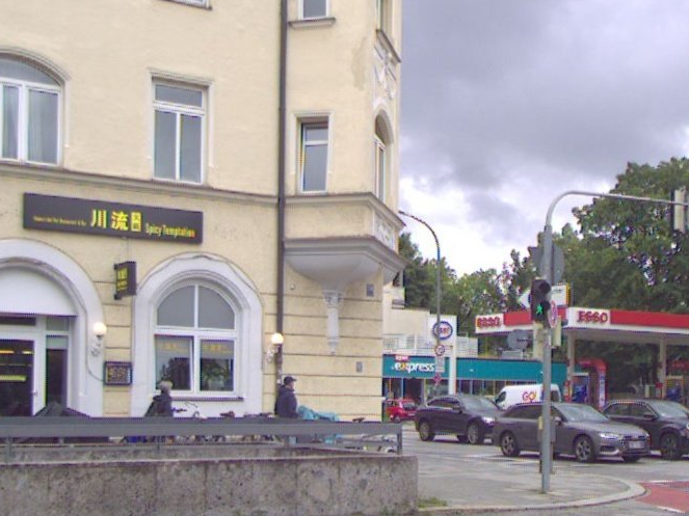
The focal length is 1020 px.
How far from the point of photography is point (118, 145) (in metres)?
20.0

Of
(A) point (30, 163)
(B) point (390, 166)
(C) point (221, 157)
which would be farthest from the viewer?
(B) point (390, 166)

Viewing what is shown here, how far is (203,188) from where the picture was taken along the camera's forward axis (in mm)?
20746

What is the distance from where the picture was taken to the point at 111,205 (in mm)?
19783

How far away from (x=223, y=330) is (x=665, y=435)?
40.5ft

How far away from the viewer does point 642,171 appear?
249ft

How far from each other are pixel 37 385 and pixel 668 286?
60.6 m

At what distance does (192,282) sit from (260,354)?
199 centimetres

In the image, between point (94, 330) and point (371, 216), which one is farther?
point (371, 216)

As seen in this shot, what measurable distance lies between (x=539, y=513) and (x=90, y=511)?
17.9ft

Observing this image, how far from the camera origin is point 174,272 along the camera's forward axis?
20349 millimetres

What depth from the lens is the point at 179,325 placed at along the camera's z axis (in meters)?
20.4

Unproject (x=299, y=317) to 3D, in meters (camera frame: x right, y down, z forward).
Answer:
(-0.96, 1.23, 21.65)

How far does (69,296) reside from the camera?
19.3 metres

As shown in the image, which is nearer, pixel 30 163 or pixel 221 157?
pixel 30 163

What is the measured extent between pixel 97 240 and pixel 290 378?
4.87 metres

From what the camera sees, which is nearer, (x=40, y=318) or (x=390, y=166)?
(x=40, y=318)

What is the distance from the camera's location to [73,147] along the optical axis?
19.5 m

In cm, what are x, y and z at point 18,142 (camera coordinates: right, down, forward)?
(-601, -201, 1917)

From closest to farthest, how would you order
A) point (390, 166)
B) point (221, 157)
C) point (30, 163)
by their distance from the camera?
point (30, 163), point (221, 157), point (390, 166)

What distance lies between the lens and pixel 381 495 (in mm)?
12516

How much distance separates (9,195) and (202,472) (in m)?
9.35

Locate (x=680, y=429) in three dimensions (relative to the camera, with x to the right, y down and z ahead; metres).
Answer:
(8.56, 4.22, 25.84)
